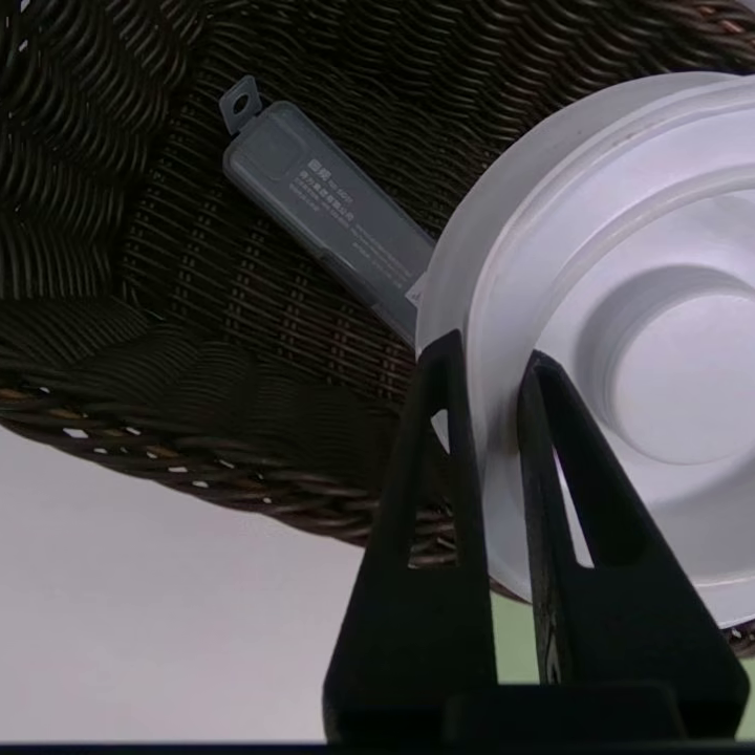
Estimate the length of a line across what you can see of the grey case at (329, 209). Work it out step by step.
Physical size: about 3.7 cm
Edges: (298, 242), (364, 173)
Apparent size = sqrt((364 - 298)^2 + (242 - 173)^2) = 95 px
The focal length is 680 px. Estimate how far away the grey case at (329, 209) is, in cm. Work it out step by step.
Depth = focal length * physical size / apparent size = 680 * 3.7 / 95 = 26.5 cm
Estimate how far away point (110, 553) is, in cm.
25.2
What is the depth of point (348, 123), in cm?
27.4
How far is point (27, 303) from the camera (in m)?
0.187
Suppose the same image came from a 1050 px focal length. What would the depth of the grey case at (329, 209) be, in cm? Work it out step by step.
Depth = focal length * physical size / apparent size = 1050 * 3.7 / 95 = 40.9 cm
